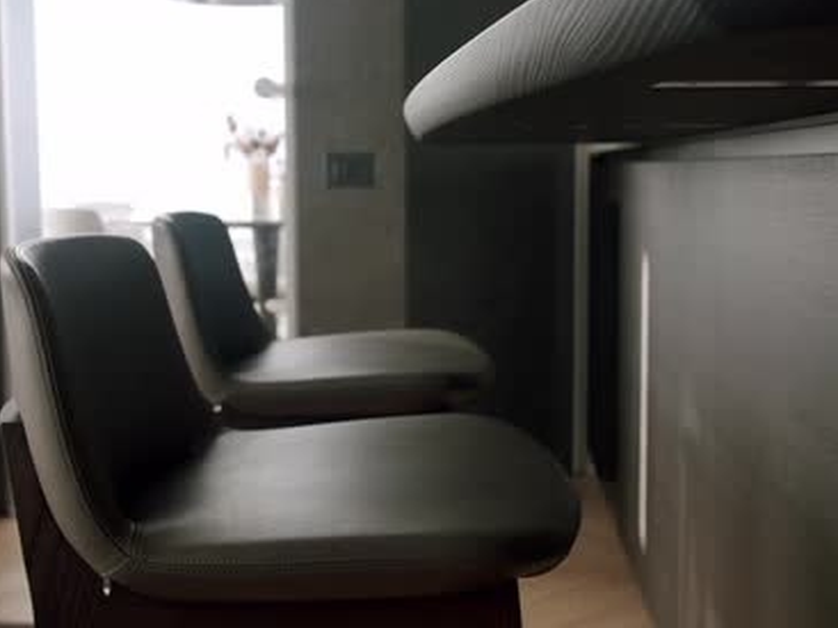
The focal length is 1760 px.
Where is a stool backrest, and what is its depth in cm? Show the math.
Position in the image: (97, 382)
Endpoints: (76, 238), (122, 562)
Span in pixels = sqrt((122 - 76)**2 + (562 - 238)**2) = 327 px
True span ~ 33.1 cm
Distance from the camera = focal length * true span / span in pixels = 1760 * 33.1 / 327 = 178.2 cm
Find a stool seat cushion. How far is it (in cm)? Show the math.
Position in the image: (352, 514)
Endpoints: (133, 537), (571, 492)
Span in pixels = sqrt((571 - 133)**2 + (537 - 492)**2) = 440 px
True span ~ 43.6 cm
Distance from the camera = focal length * true span / span in pixels = 1760 * 43.6 / 440 = 174.4 cm
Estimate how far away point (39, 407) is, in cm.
166.7
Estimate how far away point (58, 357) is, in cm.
167.4
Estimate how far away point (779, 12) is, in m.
1.00
